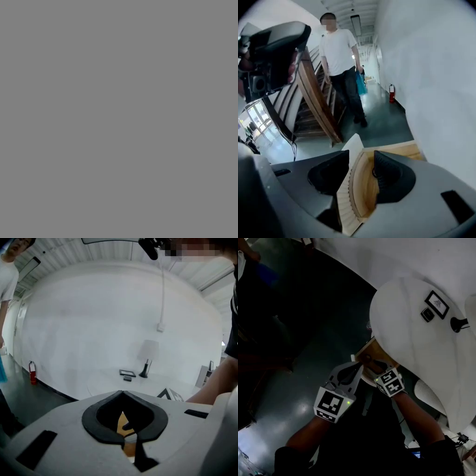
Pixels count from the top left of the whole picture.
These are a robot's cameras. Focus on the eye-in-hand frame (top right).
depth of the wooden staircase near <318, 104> About 741 millimeters
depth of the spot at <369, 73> About 4203 millimeters
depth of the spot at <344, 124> About 1550 millimeters
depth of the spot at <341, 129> About 1436 millimeters
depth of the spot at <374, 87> About 3358 millimeters
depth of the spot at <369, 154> About 247 millimeters
